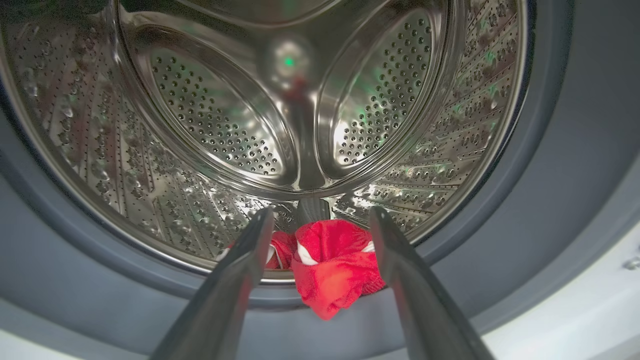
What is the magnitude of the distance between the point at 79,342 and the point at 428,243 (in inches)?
9.34

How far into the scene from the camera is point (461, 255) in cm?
15.0

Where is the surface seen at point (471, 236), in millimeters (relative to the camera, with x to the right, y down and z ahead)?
(91, 26, 146)

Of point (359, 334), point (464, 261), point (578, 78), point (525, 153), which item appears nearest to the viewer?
point (578, 78)

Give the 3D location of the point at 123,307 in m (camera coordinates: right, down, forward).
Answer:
(-0.141, 0.081, 0.168)

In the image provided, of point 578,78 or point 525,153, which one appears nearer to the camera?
point 578,78

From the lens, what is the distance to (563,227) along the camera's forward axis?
106 millimetres

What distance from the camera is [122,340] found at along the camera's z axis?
0.155 metres

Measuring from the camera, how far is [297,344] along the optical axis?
7.22 inches

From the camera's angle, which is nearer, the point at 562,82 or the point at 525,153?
the point at 562,82

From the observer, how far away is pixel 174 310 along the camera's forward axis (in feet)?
0.607

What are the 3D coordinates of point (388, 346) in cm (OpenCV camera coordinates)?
(4.7, 10.7, 16.9)

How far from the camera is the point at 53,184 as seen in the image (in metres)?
0.171

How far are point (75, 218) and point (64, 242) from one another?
0.024 m

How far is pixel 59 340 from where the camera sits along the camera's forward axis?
5.38 inches

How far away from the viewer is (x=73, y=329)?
139 millimetres

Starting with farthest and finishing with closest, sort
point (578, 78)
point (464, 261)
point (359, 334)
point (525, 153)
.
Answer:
point (359, 334)
point (464, 261)
point (525, 153)
point (578, 78)

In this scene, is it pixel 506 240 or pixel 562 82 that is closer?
pixel 562 82

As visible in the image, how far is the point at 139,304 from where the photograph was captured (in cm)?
17.5

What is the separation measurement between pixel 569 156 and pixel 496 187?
3.9 cm

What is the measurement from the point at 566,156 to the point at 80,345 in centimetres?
28.1

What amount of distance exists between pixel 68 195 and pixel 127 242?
0.057 metres
